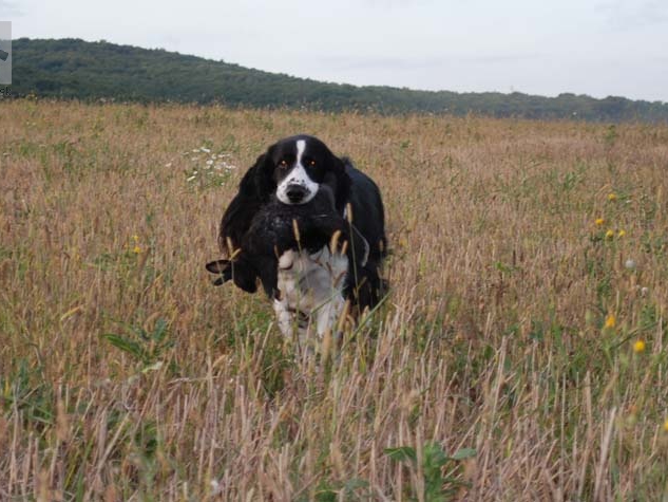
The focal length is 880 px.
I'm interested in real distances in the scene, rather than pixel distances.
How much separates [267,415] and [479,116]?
1767 cm

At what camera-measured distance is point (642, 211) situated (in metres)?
7.36

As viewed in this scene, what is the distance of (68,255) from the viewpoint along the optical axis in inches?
171

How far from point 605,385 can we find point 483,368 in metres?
0.47

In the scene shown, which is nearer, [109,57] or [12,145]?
[12,145]

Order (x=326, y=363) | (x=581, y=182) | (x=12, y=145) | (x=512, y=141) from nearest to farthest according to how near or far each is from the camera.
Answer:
(x=326, y=363), (x=581, y=182), (x=12, y=145), (x=512, y=141)

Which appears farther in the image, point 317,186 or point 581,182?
point 581,182

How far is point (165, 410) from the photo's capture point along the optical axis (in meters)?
2.64

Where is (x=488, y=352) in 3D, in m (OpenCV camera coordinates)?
(0.61, 0.40, 3.51)

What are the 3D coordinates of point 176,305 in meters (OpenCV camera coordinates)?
(-0.69, 0.24, 3.86)

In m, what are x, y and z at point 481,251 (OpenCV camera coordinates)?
(0.94, 0.00, 5.61)

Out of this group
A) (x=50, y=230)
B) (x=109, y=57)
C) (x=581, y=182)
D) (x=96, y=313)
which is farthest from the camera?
(x=109, y=57)

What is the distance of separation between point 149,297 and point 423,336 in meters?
1.24

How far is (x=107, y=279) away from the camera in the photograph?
3.81m

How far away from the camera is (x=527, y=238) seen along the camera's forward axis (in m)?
5.98

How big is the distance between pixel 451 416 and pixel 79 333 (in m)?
1.32

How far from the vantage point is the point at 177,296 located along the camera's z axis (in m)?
4.13

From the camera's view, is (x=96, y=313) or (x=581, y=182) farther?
(x=581, y=182)

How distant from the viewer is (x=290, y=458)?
2.11 m

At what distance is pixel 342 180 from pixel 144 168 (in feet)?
18.4

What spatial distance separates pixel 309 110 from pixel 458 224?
44.8ft

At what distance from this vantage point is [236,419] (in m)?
2.43

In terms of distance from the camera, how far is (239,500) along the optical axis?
1933 millimetres
